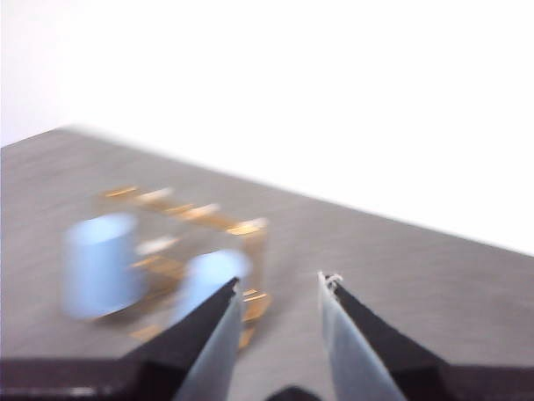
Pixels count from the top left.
the rack at pixel <189, 215> horizontal offset from tool tip ... Left by 127 millimetres
fingertips to the rack at pixel <189, 215> along approach axis ... 360 millimetres
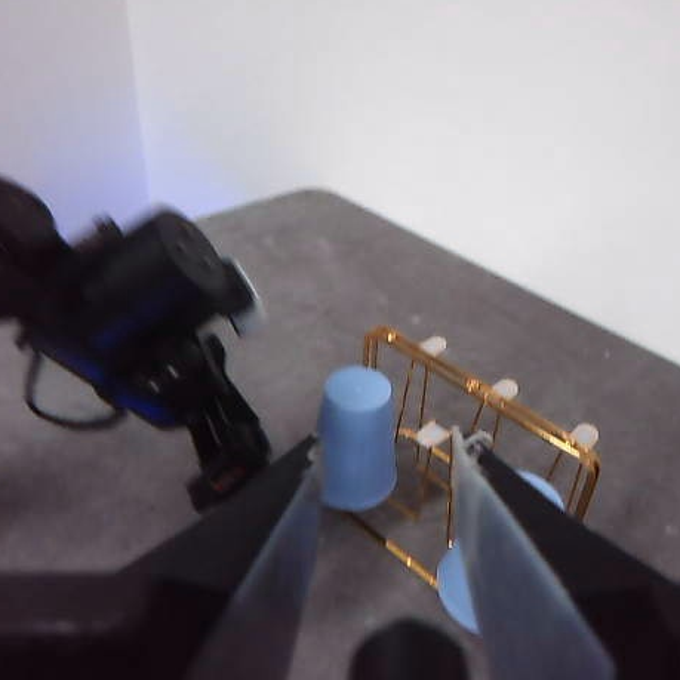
the rack at pixel <402, 338> horizontal offset from tool tip ... Right by 3 millimetres
fingertips to the rack at pixel <402, 338> along approach axis ... 422 millimetres
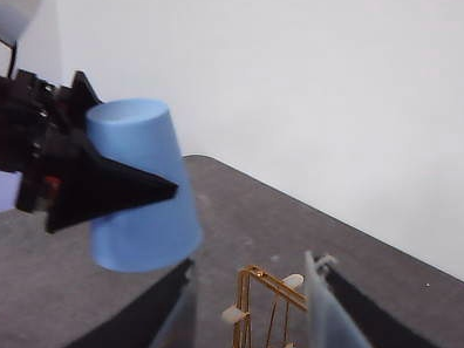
the cup at pixel <149, 234> horizontal offset from tool tip ... Left by 76 millimetres
fingertips to the cup at pixel <149, 234> along approach axis ... 204 millimetres
